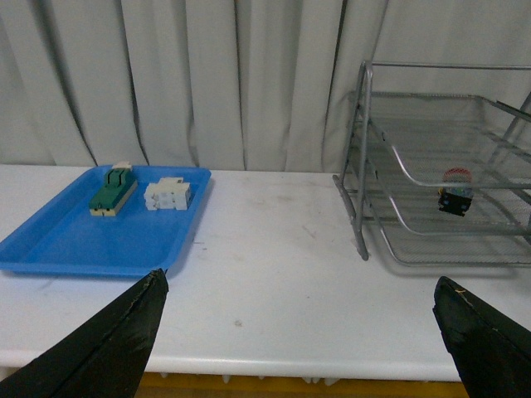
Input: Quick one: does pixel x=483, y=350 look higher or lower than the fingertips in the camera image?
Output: lower
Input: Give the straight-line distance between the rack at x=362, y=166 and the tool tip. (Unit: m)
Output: 0.430m
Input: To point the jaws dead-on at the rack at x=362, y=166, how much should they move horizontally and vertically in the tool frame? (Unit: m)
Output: 0.140m to the right and 0.132m down
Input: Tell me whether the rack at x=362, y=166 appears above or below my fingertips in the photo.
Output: above
